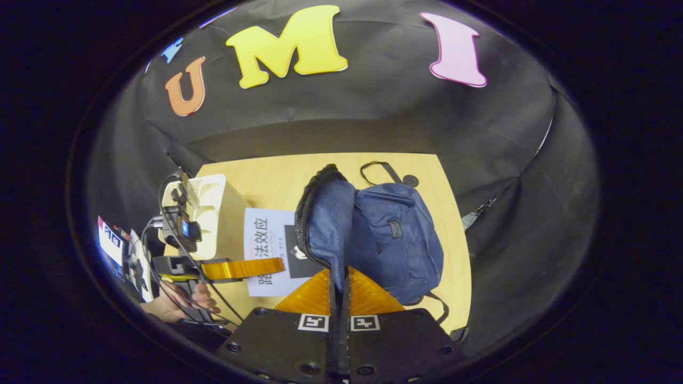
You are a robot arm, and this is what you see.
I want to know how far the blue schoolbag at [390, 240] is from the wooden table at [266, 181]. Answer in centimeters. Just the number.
49.0
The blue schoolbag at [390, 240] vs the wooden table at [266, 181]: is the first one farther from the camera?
Nope
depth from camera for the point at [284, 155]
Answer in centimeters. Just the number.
68.3
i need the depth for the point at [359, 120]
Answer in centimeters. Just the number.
47.7
